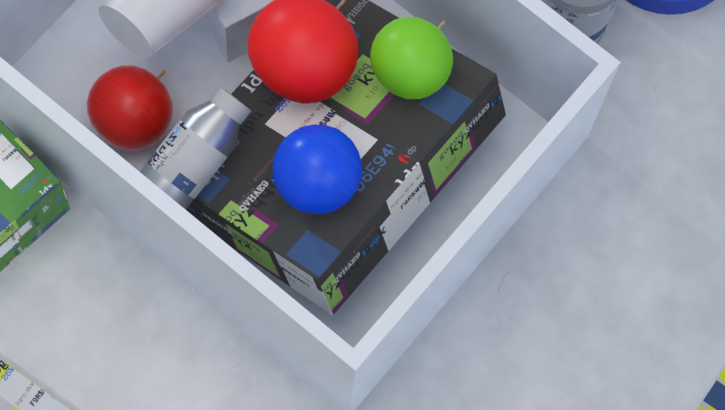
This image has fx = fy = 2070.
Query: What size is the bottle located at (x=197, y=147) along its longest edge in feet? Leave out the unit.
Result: 0.3
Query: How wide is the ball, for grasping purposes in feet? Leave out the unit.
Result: 0.2
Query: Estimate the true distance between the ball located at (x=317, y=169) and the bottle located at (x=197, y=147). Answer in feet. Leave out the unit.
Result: 0.3
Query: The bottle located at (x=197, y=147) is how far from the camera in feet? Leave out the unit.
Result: 5.0
